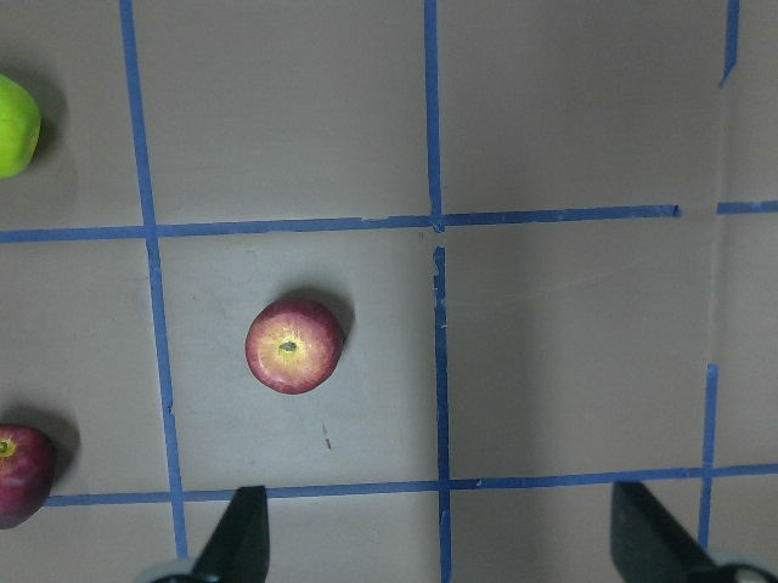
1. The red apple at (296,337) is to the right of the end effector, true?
no
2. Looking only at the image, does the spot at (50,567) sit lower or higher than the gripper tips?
lower
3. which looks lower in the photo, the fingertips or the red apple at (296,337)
the fingertips
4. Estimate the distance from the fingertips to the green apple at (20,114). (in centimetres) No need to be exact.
42
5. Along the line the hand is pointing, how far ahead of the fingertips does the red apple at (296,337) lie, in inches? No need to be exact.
10
